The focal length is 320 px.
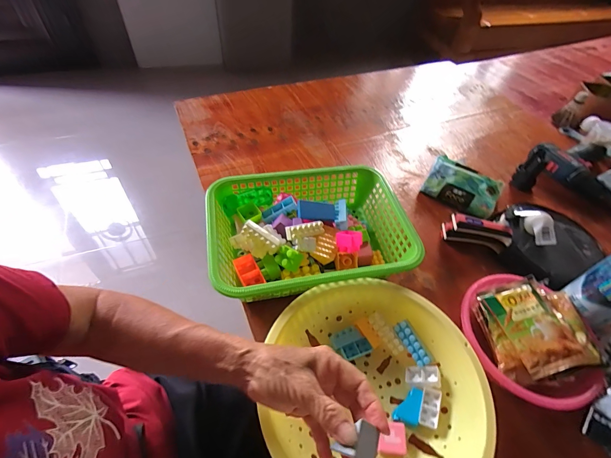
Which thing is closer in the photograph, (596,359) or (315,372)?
(315,372)

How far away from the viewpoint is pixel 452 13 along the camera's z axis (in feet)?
6.898

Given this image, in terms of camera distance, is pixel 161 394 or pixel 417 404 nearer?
pixel 417 404

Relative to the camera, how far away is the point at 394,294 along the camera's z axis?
0.429 metres

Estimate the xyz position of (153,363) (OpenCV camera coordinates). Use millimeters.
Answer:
(-153, 135, 320)

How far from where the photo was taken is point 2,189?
1585 millimetres

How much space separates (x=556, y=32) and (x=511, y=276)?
240.1 cm

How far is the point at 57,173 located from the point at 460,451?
274.2 centimetres

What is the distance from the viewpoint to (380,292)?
43.3 centimetres

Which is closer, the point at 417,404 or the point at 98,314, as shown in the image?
the point at 98,314

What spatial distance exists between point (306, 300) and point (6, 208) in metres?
1.943

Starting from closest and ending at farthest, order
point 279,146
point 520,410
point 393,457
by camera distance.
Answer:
point 393,457
point 520,410
point 279,146

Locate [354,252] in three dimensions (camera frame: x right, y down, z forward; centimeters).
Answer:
(7.6, 3.6, 48.7)

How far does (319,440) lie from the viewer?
302 mm

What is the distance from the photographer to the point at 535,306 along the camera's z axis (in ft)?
1.384

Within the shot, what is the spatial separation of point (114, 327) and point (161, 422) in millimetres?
177

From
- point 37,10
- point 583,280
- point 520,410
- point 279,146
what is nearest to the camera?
point 520,410

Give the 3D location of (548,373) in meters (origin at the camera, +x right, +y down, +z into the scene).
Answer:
(0.286, 0.170, 0.374)

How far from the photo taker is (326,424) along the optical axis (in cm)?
26.3

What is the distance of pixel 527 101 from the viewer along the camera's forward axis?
944 millimetres

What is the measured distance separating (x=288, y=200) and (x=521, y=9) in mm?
2480

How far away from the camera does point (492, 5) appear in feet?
6.652

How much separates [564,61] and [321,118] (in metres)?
1.039
